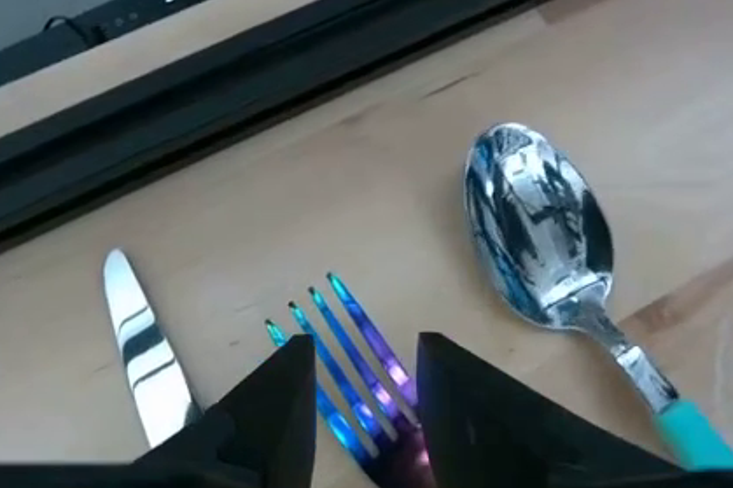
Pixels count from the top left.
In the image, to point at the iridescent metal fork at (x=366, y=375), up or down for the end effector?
down
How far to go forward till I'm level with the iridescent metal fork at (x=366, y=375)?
3.5 centimeters
